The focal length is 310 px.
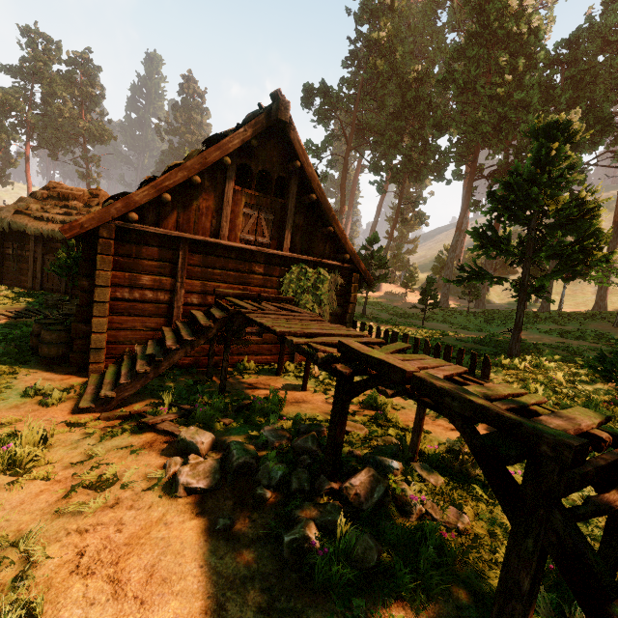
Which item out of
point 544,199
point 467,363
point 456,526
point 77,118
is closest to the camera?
point 456,526

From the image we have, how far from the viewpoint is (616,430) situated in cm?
713

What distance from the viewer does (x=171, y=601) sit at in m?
2.50

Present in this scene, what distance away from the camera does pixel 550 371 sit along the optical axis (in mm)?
10062

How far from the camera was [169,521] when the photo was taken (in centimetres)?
316

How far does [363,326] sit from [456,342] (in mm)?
5808

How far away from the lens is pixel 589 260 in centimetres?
946

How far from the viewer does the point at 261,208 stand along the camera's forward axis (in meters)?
9.62

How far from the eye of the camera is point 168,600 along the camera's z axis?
250cm

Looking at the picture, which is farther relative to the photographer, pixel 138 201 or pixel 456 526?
pixel 138 201

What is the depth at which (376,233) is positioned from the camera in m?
23.2

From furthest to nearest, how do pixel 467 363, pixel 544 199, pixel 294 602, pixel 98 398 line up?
1. pixel 544 199
2. pixel 467 363
3. pixel 98 398
4. pixel 294 602

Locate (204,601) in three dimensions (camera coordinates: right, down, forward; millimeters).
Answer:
(-856, 2385, 2523)

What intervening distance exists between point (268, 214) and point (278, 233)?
641 millimetres

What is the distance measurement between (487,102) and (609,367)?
93.0ft

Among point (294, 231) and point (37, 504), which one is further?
point (294, 231)

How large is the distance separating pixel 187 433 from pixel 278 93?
884cm

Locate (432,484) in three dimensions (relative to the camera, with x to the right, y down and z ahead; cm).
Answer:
(158, 225, 397)

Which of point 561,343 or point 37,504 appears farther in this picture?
point 561,343

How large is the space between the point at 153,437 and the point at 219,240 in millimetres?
5427

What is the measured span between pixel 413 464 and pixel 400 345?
5.73 ft

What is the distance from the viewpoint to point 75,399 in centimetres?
623

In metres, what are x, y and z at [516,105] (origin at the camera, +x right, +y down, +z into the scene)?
(16.80, -16.49, 25.06)
